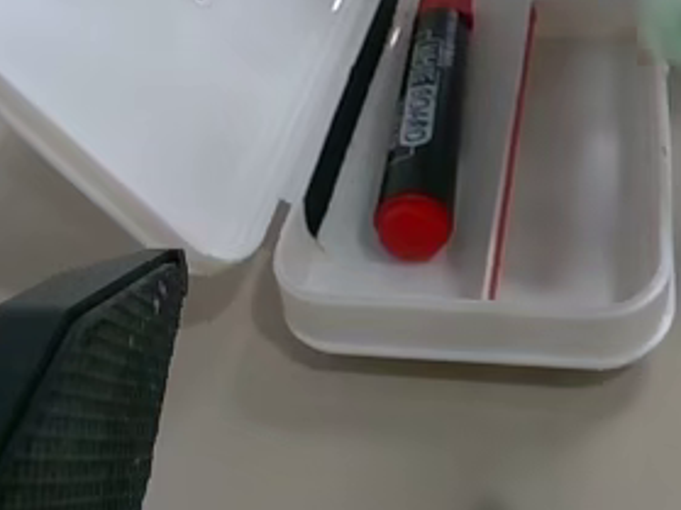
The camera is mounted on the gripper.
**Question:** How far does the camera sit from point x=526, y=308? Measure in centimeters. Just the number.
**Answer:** 18.1

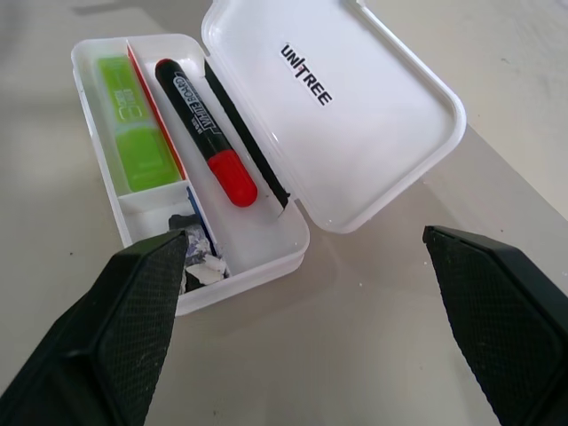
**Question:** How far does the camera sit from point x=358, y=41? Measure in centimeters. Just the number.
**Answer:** 17.8

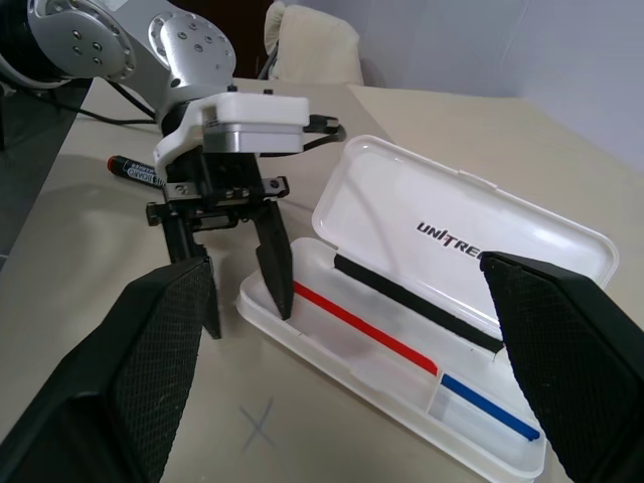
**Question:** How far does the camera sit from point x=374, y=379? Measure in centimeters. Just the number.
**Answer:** 22.9

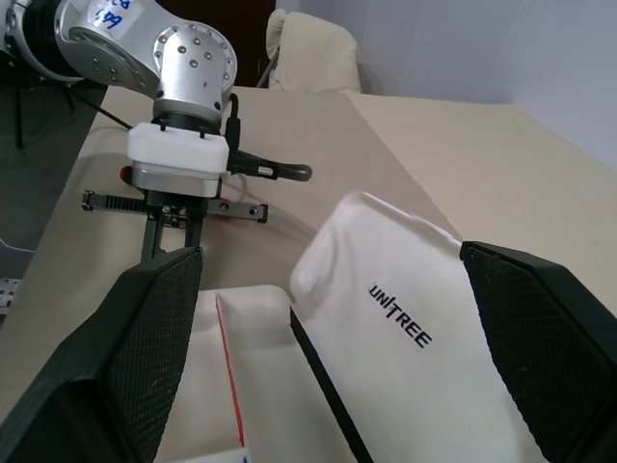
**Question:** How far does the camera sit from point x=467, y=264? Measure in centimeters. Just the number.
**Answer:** 10.2

